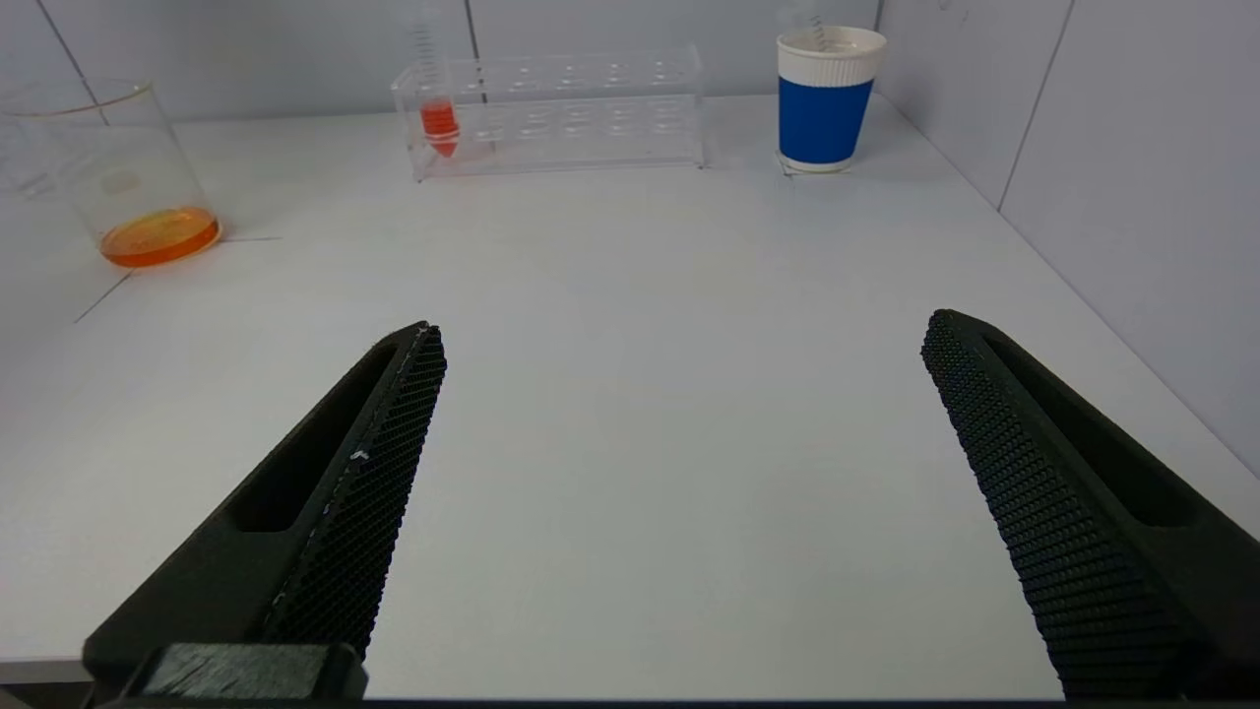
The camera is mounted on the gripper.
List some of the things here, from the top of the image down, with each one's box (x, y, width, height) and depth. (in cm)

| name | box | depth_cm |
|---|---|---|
| clear test tube | [410, 3, 50, 155] | 50.6 |
| blue paper cup | [778, 26, 108, 146] | 45.2 |
| clear test tube rack | [392, 46, 313, 134] | 57.5 |
| clear beaker | [0, 78, 221, 189] | 39.0 |

